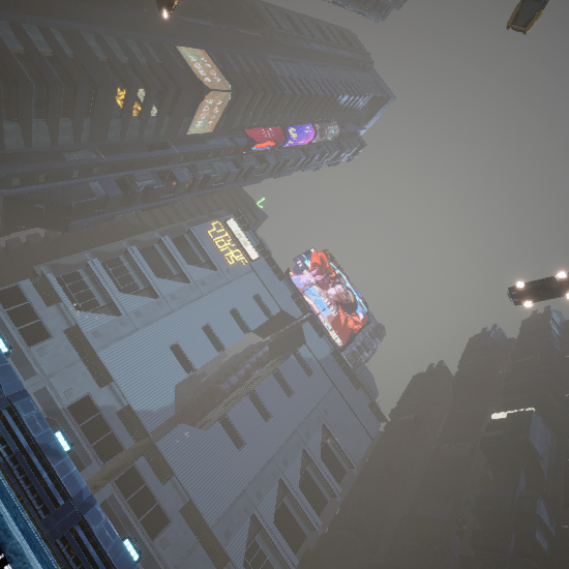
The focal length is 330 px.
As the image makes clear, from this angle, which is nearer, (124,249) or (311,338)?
(124,249)

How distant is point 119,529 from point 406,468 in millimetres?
48595

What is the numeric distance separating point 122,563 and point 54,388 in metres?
28.6

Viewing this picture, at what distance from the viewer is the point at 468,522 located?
4372 cm

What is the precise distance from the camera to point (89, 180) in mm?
44508

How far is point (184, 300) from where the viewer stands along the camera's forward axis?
50.6 m

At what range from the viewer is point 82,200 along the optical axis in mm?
42820

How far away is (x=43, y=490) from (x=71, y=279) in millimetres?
35729

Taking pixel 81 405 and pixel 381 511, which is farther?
pixel 381 511

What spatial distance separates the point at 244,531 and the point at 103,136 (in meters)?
54.8

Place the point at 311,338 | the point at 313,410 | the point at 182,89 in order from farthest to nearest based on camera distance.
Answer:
the point at 311,338
the point at 313,410
the point at 182,89

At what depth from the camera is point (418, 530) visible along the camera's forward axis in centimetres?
4600

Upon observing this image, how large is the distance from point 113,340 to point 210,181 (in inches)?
1318

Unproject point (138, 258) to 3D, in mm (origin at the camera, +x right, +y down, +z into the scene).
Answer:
(-22295, -3953, 49148)

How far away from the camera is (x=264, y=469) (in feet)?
150

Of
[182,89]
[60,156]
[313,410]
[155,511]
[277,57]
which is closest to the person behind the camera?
[155,511]

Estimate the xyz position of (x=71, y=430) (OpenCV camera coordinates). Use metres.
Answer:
(-23.71, 16.29, 35.14)

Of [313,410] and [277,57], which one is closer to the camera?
[313,410]

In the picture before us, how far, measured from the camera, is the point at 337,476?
52922 millimetres

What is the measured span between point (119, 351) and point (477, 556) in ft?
156

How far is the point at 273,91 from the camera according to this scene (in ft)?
203

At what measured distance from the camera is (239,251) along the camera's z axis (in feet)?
201

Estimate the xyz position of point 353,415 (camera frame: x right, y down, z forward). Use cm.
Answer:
(1223, 2369, 5982)
